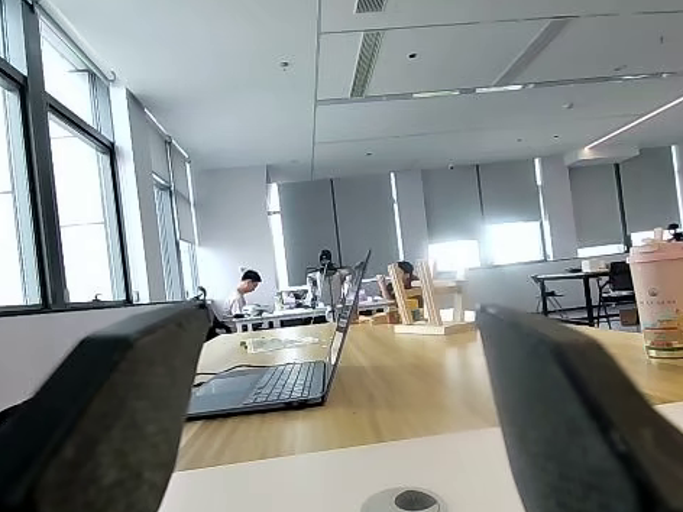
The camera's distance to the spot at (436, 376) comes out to 59 cm.
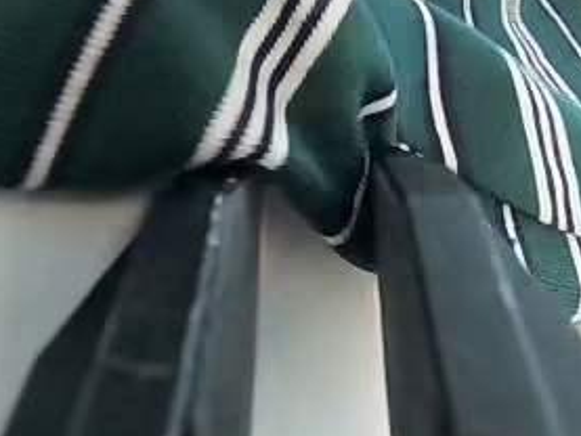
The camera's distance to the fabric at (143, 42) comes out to 7 cm.
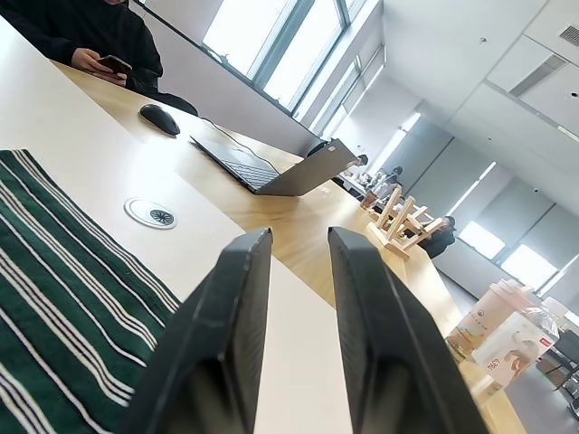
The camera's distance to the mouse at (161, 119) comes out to 66 cm.
